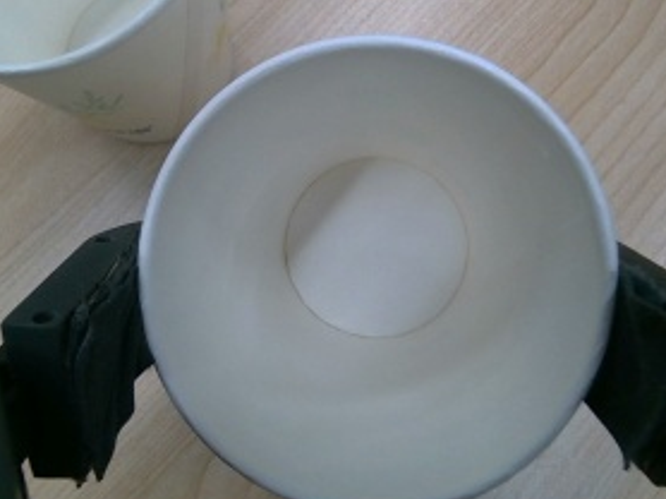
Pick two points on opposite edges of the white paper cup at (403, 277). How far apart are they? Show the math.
Real size: about 7.2 cm
Edges: (140, 277), (614, 277)
Size in pixels = 614 - 140 = 474 px
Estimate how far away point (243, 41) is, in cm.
17.0
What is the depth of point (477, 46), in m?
0.167
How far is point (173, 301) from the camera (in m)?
0.086
